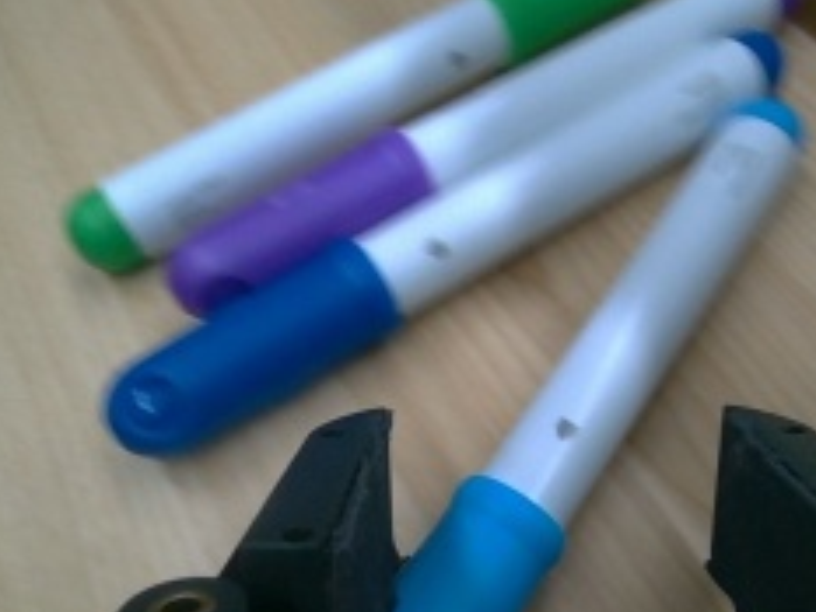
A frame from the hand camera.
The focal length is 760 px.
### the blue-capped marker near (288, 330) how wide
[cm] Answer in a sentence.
To fit around the blue-capped marker near (288, 330), the fingers should spread 1.6 centimetres.

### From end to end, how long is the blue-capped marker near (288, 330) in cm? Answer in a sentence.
The true length of the blue-capped marker near (288, 330), not its pixel size, is 13.2 centimetres.

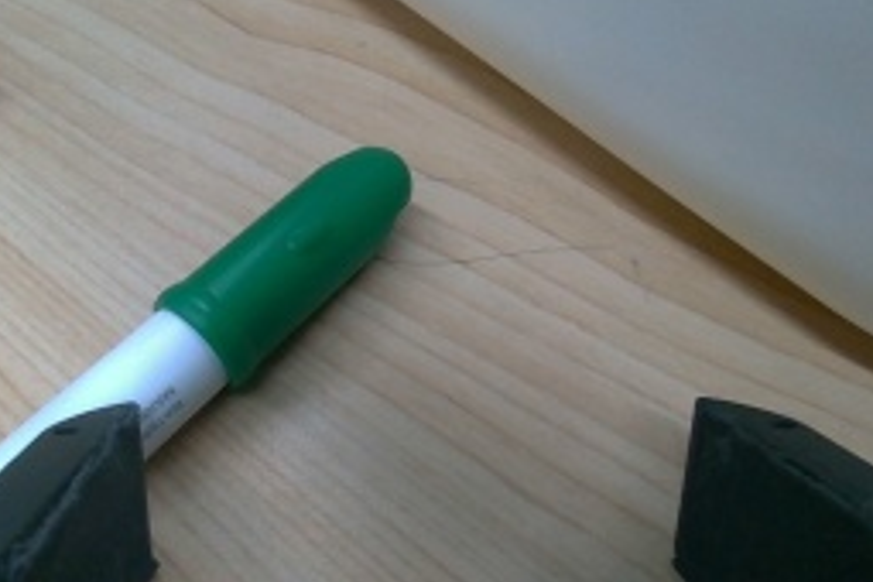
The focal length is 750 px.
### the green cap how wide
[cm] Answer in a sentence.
To fit around the green cap, the fingers should spread 1.6 centimetres.

